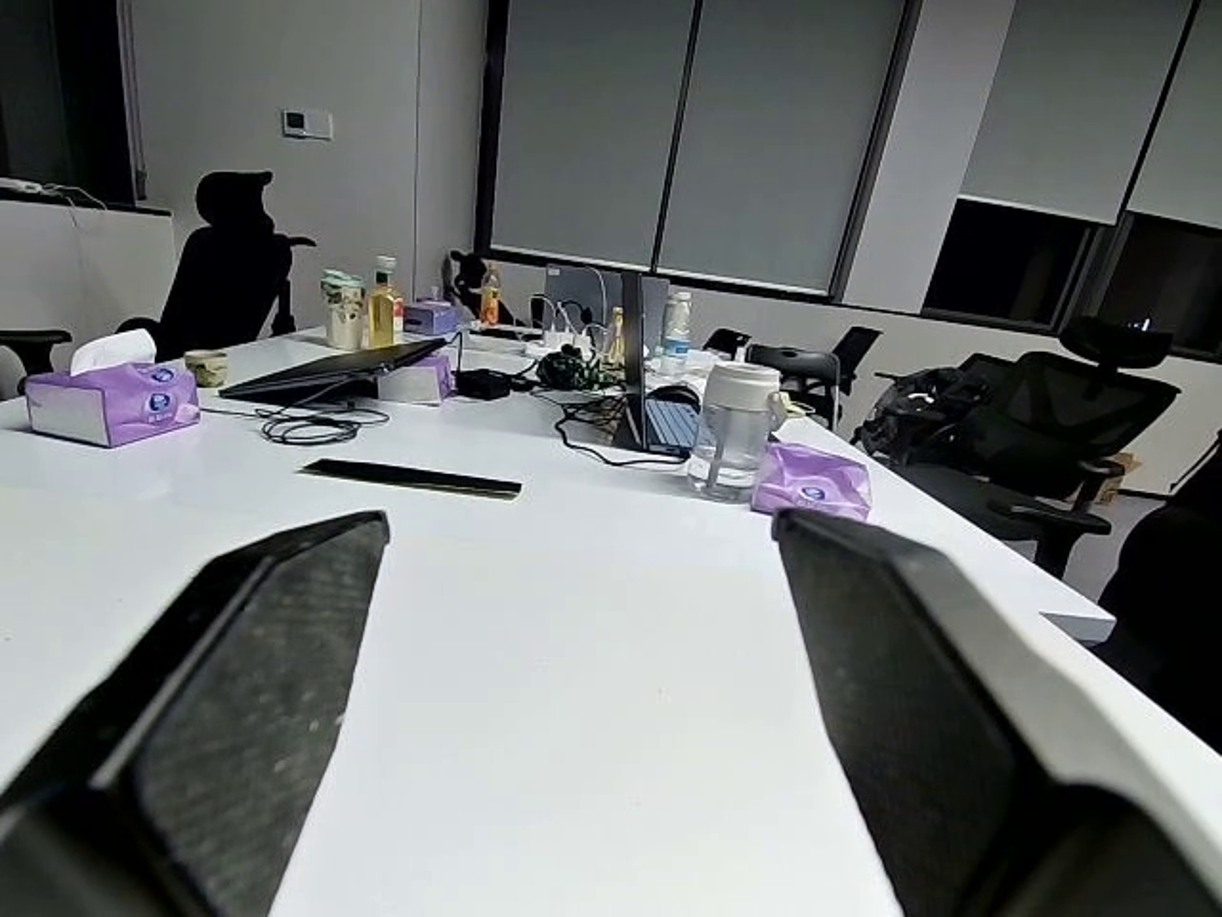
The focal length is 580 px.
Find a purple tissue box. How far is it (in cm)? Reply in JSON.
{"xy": [109, 404], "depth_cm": 55.5}
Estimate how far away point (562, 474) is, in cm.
67.3
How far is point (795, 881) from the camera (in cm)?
24.1
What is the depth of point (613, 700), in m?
0.33
